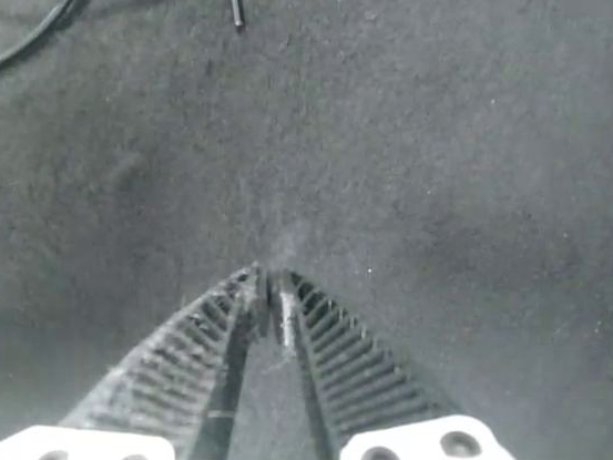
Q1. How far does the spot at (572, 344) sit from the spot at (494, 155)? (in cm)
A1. I get 8.2 cm.

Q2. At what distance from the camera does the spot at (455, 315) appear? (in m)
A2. 0.203 m, roughly.

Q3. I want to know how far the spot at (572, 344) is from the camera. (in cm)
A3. It's 20.5 cm away.

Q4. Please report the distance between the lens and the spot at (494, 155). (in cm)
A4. Roughly 19.7 cm from the viewpoint.

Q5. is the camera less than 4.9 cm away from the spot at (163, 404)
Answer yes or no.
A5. no

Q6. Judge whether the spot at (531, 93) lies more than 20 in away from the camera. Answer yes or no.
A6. no

